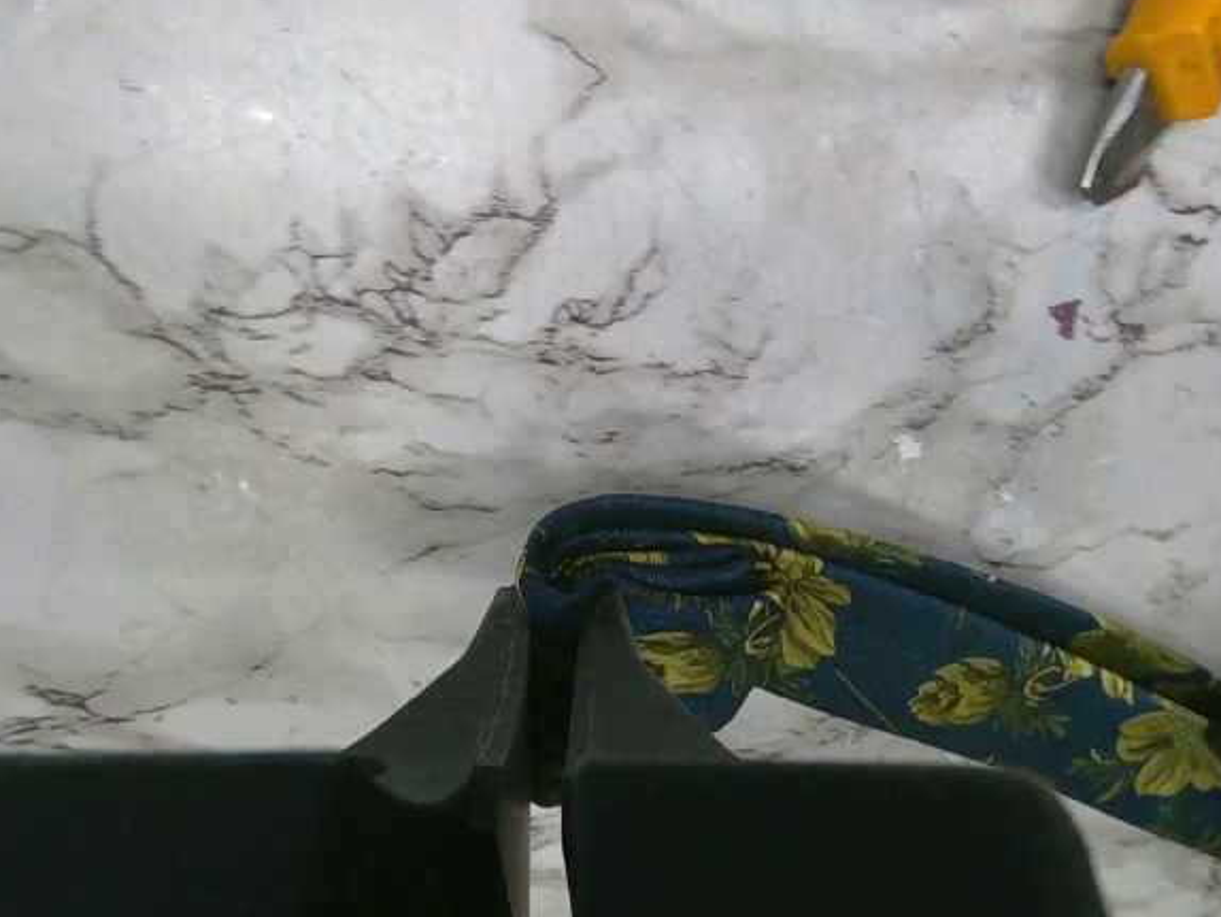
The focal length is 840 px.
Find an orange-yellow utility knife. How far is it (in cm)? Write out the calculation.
Pixel: (1175, 56)
Endpoints: (1106, 59), (1218, 110)
Span in pixels = √((1218 - 1106)² + (110 - 59)²) = 123 px
Actual span ≈ 2.4 cm
Distance = focal length × actual span / span in pixels = 840 × 2.4 / 123 = 16.4 cm
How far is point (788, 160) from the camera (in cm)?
17.6
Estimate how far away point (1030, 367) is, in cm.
19.4
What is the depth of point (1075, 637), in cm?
19.8
